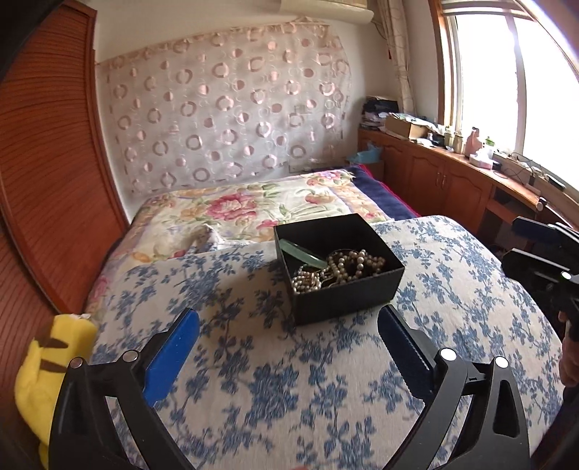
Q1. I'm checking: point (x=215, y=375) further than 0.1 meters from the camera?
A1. yep

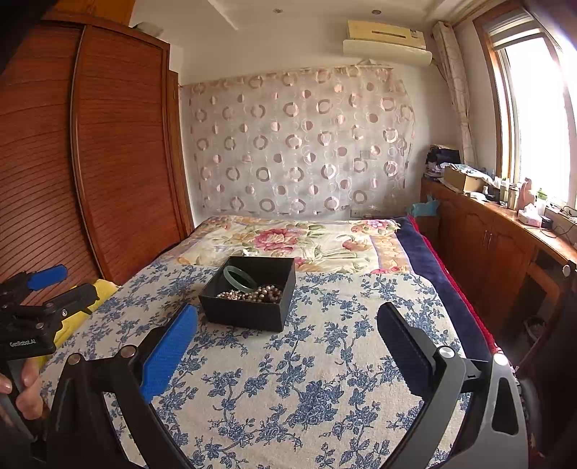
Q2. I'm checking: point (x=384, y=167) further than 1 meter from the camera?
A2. yep

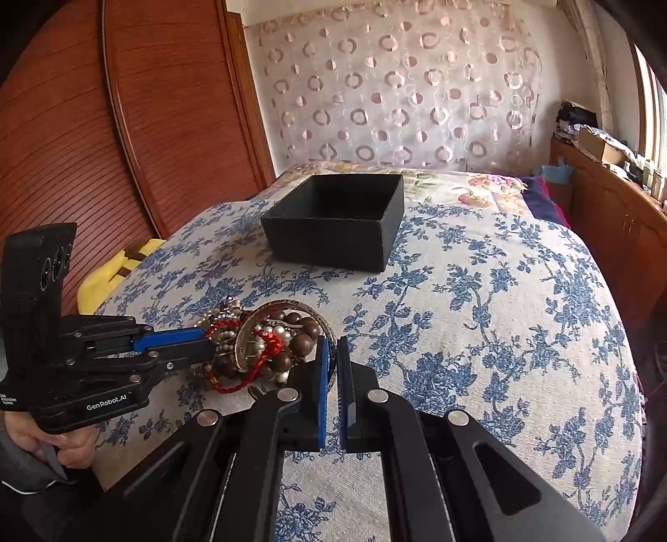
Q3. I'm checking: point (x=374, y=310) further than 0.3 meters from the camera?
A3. nope

